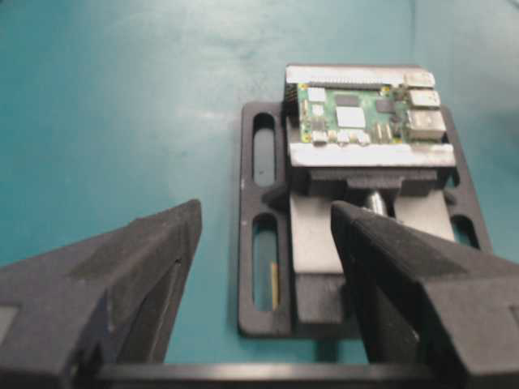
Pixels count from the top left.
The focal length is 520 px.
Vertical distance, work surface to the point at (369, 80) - 2 inches
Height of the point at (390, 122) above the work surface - 2 inches
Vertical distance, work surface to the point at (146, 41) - 0 inches
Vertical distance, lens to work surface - 12 inches
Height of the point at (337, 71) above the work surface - 2 inches
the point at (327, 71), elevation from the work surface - 2 inches
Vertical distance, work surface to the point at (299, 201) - 1 inch
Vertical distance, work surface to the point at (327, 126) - 2 inches
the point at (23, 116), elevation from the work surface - 0 inches
